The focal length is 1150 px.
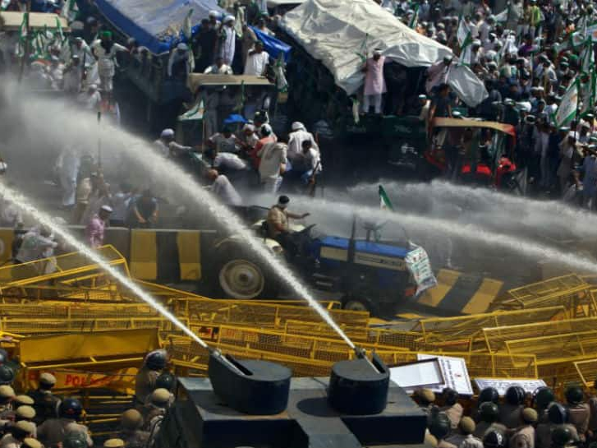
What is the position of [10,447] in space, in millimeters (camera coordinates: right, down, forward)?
(-2579, 1998, 10311)

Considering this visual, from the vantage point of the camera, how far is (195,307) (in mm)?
14984

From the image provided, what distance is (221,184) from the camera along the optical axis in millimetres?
19304

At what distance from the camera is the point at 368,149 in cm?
2499

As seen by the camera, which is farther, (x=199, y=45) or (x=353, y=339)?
(x=199, y=45)

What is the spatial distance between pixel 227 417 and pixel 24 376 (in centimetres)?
559

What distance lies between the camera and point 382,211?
18.8 m

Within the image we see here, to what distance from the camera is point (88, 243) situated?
17.4 metres

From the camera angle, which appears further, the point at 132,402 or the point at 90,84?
the point at 90,84

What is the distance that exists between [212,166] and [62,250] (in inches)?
183

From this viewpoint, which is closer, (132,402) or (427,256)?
(132,402)

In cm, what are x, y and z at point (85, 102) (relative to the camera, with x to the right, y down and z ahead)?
(-445, -254, 2409)

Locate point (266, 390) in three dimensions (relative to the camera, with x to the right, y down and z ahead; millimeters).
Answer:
(-213, 1106, 7673)

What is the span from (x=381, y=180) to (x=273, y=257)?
279 inches

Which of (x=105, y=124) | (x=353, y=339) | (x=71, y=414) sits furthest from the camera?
(x=105, y=124)

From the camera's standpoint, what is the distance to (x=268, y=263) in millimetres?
17331

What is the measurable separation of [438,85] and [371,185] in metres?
2.99

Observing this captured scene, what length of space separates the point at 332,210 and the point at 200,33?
947 centimetres

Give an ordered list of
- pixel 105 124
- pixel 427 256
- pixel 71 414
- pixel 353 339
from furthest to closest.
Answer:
1. pixel 105 124
2. pixel 427 256
3. pixel 353 339
4. pixel 71 414

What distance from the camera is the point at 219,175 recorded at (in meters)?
20.1

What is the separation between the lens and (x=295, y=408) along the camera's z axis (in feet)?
26.2

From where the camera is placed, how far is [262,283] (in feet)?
57.1

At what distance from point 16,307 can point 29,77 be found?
45.3ft
